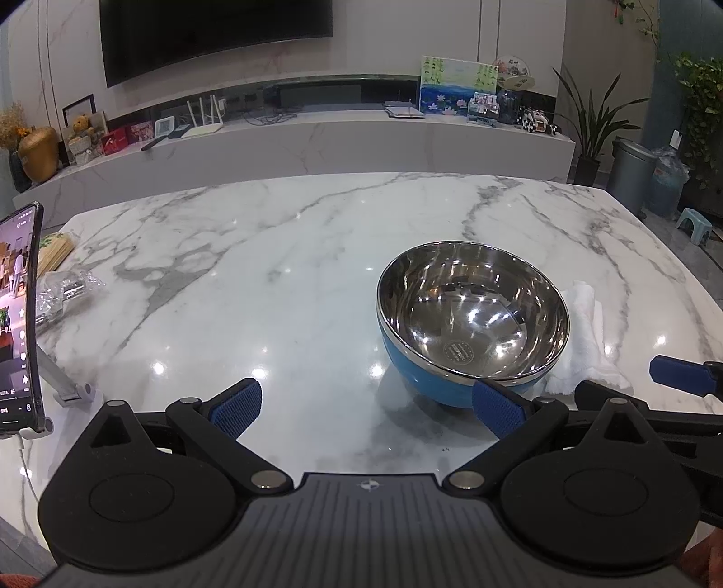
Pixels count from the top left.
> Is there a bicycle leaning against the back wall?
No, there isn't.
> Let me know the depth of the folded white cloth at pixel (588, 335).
around 23.8 centimetres
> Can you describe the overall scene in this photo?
A black gripper with blue pads reaches over a glossy white marble-patterned table that holds a shiny metal bowl with a blue outside and a white cloth. A screen stands at the left edge. Behind the table, a long ledge is lined with assorted items, with plants and bins over to the right.
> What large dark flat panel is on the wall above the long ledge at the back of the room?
A television-like screen
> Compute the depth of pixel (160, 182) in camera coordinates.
around 132.3 centimetres
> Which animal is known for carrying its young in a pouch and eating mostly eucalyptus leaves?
The koala is known for that.
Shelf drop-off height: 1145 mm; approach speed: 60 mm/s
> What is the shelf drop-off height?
The shelf drop-off height is 1145 mm.
